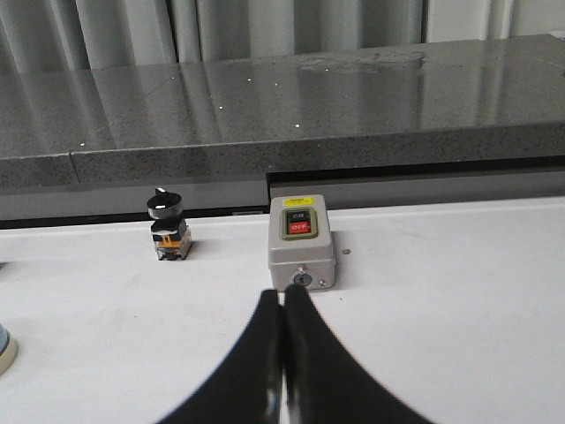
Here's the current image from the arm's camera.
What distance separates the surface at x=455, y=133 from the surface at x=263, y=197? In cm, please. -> 22.2 centimetres
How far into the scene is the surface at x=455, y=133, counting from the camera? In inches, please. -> 17.9 inches
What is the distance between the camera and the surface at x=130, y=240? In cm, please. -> 49.2 centimetres
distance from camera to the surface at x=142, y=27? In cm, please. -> 90.3 centimetres
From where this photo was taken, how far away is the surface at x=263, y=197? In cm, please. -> 51.1 centimetres
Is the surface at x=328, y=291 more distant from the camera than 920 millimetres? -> no
